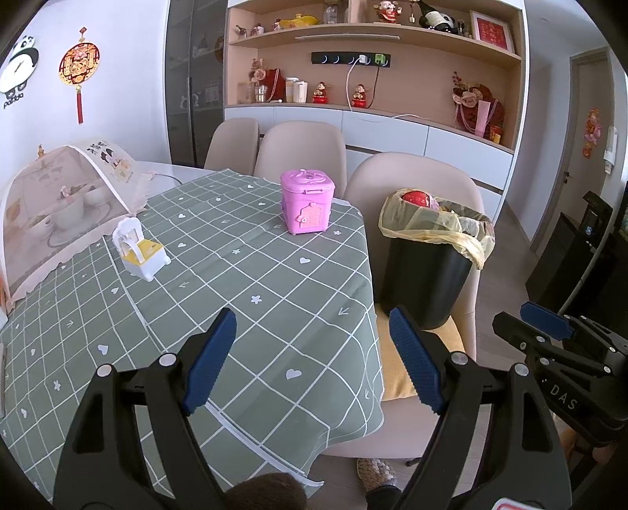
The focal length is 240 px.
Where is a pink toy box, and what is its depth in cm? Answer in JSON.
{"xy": [307, 201], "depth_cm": 37.1}
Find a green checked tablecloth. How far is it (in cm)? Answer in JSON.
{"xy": [243, 283], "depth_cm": 31.2}
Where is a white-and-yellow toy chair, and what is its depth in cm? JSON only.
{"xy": [138, 254], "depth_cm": 27.6}
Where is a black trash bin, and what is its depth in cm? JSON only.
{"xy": [426, 281], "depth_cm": 43.8}
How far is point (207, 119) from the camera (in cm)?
146.2
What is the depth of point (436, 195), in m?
0.541
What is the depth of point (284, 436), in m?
0.159
